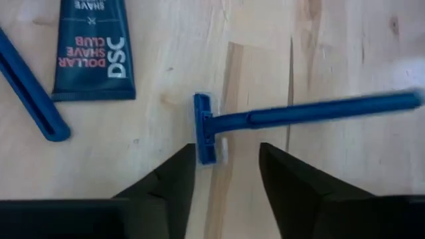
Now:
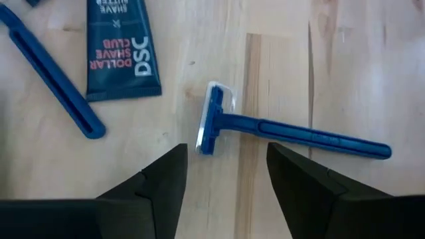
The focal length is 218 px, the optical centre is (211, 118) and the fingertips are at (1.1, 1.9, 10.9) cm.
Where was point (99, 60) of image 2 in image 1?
[69, 57]
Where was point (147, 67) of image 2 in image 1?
[122, 69]
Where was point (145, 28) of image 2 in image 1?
[123, 29]
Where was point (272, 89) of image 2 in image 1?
[251, 99]
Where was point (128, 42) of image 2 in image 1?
[103, 42]
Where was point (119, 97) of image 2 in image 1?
[89, 99]
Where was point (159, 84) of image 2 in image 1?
[133, 88]
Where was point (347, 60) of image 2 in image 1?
[327, 76]
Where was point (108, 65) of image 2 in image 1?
[79, 64]
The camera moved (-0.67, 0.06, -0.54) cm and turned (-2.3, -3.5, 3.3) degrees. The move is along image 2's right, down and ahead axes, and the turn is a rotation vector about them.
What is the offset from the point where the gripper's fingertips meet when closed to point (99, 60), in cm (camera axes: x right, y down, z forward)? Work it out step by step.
In image 1: (69, 57)
Lens distortion: small
Corrected for the turn = (69, 57) rotated by (2.3, 3.5, -3.3) degrees = (82, 58)
Disparity in x = 82 - 99 = -17 px
Pixels from centre = 82 - 211 = -129 px
Depth = (focal length * move right - pixels from centre * move ahead) / disparity = (218 * (-0.67) - (-129) * (-0.54)) / (-17) = (-146.06 - 69.66) / (-17) = -215.72 / (-17) = 12.7 cm
Right of the camera = (x - centre x) * depth / focal length = (99 - 211) * 12.7 / 218 = -6.5 cm
Down from the camera = (y - centre y) * depth / focal length = (60 - 118) * 12.7 / 218 = -3.4 cm
From the fingertips = (right, down, depth) - fingertips = (-6.5, -3.4, 12.7) - (1.1, 1.9, 10.9) = (-7.6, -5.3, 1.8) cm
Between the fingers? no
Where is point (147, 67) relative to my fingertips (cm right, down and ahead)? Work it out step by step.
In image 1: (122, 69)
Lens distortion: small, but there's too little parallax to triangulate reliably
Depth ≈ 13.2 cm
Right of the camera = (x - centre x) * depth / focal length = (147 - 211) * 13.2 / 218 = -3.9 cm
Down from the camera = (y - centre y) * depth / focal length = (67 - 118) * 13.2 / 218 = -3.1 cm
From the fingertips = (right, down, depth) - fingertips = (-3.9, -3.1, 13.2) - (1.1, 1.9, 10.9) = (-5.0, -5.0, 2.3) cm
Between the fingers? no
